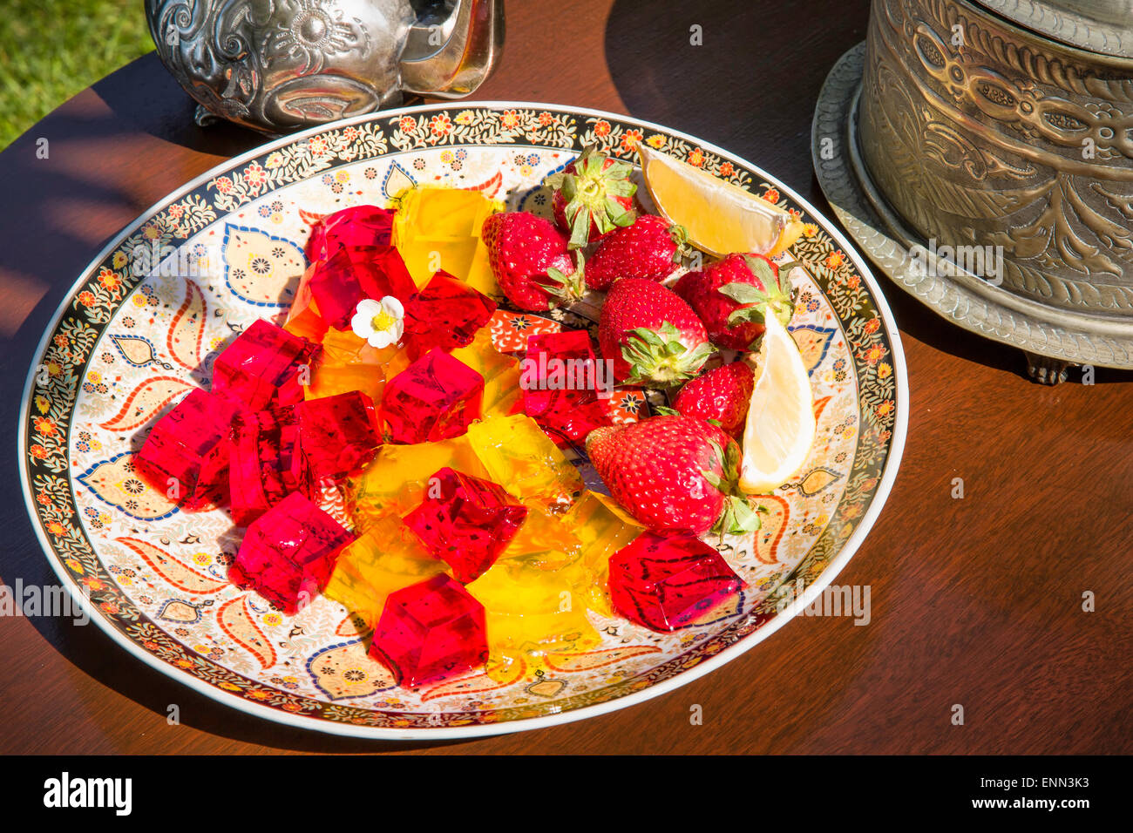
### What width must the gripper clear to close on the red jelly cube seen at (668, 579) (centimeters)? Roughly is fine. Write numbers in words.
Four centimetres

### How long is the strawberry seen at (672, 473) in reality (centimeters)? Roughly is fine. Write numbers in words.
Six centimetres

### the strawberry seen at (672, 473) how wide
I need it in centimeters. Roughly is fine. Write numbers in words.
Four centimetres

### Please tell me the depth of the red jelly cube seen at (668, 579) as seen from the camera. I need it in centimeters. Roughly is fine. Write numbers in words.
Thirty-eight centimetres

